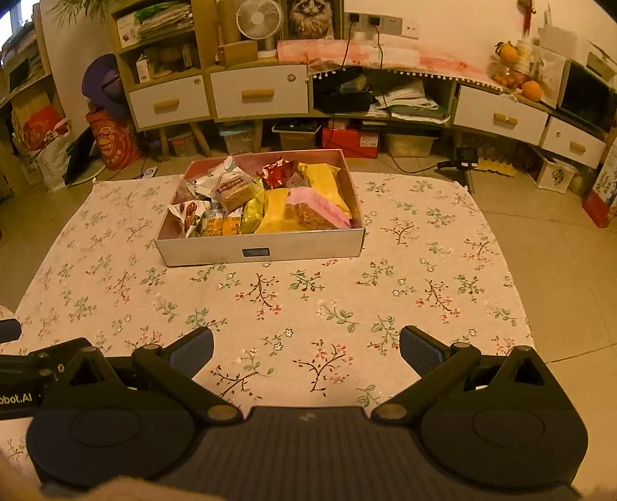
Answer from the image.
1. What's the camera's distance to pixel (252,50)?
828 mm
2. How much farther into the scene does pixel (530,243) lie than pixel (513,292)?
502 mm
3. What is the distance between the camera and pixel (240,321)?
293 mm
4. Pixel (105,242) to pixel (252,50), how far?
873 mm
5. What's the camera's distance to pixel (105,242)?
391 mm
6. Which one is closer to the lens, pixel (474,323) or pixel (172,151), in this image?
pixel (474,323)
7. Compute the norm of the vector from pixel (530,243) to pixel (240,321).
1029 mm
